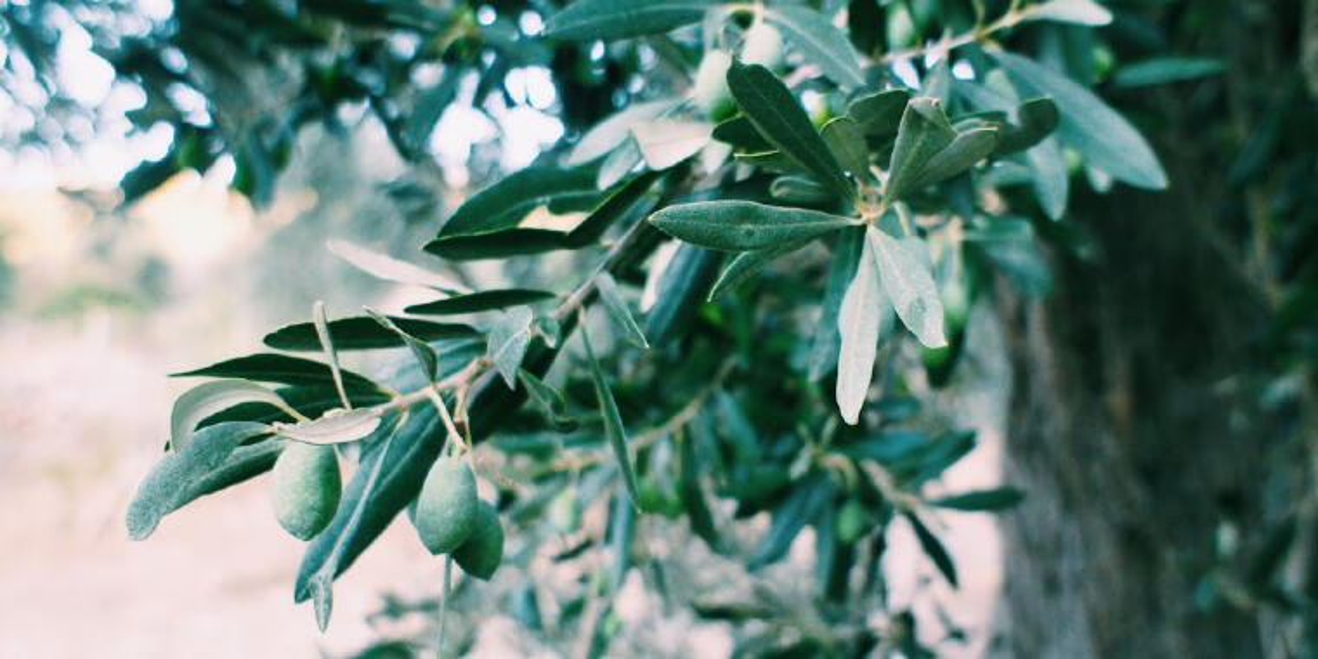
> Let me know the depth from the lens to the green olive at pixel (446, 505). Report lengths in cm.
It's about 27.1 cm away.
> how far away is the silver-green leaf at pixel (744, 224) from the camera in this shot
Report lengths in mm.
Close to 279 mm.
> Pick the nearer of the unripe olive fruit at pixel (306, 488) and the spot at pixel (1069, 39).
The unripe olive fruit at pixel (306, 488), I think.
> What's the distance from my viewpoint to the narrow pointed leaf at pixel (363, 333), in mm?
Somewhere near 310 mm.
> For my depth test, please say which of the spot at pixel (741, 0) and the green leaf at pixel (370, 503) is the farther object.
It's the spot at pixel (741, 0).
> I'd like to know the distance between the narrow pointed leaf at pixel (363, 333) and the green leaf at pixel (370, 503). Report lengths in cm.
Close to 4.1 cm.
